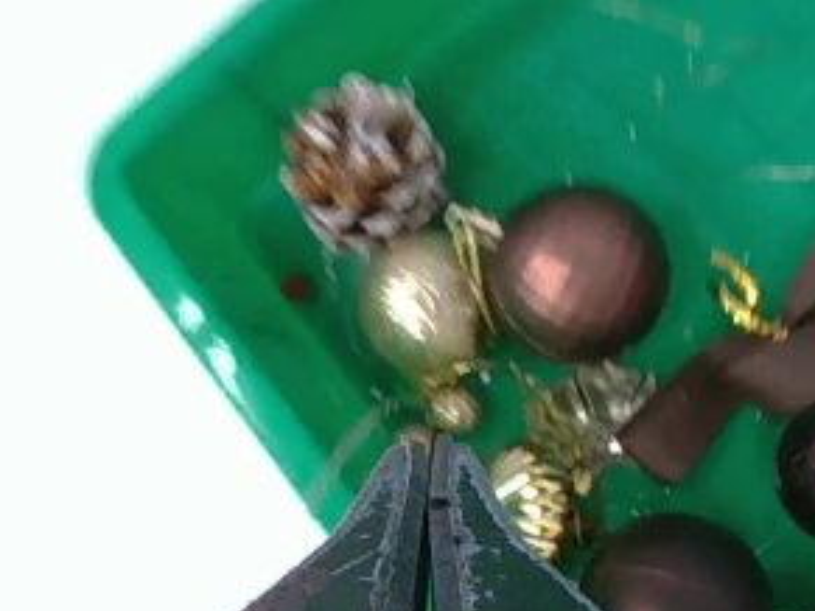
Input: Which border of the frame, right or left, lies furthest from the brown ball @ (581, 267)?
Output: Left
Input: To spot the brown ball near the end of an edge-to-edge sweep of the photo, should the sweep begin at the left or right edge?
Output: Left
